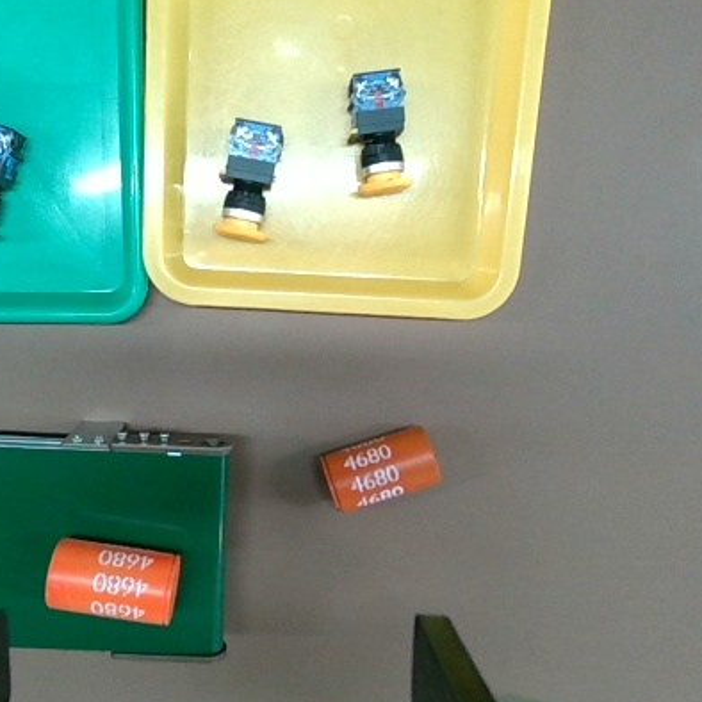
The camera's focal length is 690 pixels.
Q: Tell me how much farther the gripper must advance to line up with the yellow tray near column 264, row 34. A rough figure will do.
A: About 35 cm, forward only.
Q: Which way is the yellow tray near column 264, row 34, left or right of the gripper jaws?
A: Right!
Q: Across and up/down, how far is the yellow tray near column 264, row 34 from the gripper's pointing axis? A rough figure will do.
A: Move 2 cm to the right and 26 cm up.
